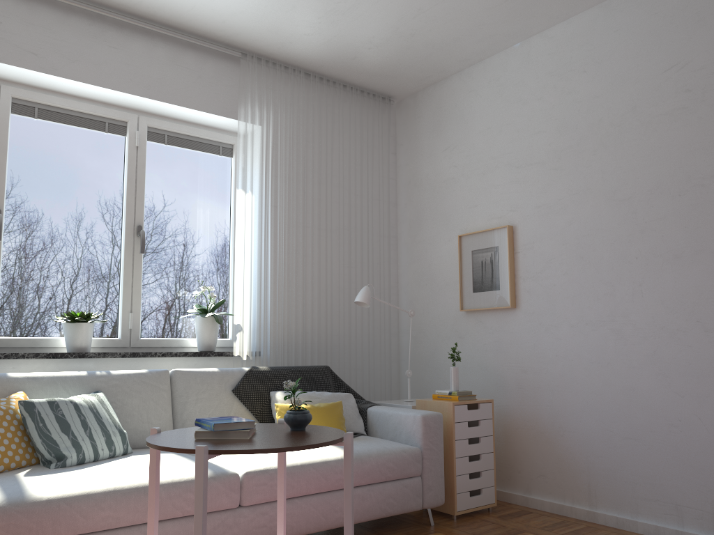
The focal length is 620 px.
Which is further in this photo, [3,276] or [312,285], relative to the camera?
[312,285]

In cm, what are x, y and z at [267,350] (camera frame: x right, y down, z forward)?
(-57, 46, 394)

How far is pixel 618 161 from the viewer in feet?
11.1

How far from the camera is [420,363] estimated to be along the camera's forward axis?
4.53m

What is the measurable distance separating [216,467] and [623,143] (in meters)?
2.68

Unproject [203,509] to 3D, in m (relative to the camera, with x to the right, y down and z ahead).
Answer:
(-0.40, 0.60, 1.62)

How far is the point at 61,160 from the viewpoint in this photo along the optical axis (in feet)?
11.8

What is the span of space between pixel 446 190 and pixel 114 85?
2273mm

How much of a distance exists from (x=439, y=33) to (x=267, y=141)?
129 cm

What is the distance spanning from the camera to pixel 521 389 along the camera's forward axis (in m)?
3.81

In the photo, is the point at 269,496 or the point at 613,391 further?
the point at 613,391

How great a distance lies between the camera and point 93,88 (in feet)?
11.7

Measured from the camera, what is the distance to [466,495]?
346cm

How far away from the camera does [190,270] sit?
4032mm

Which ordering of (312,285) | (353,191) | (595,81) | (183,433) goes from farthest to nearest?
1. (353,191)
2. (312,285)
3. (595,81)
4. (183,433)

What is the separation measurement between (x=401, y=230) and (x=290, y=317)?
48.7 inches

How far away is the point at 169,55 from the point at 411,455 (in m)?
2.78

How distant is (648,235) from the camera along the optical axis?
10.6 feet

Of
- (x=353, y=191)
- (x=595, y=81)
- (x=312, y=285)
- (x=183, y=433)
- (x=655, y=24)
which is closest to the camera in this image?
(x=183, y=433)

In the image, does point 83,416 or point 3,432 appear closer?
point 3,432

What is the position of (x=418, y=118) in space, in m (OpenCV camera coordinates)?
(0.47, -1.23, 4.72)

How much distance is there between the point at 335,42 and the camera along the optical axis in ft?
13.1

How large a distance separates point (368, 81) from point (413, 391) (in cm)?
231
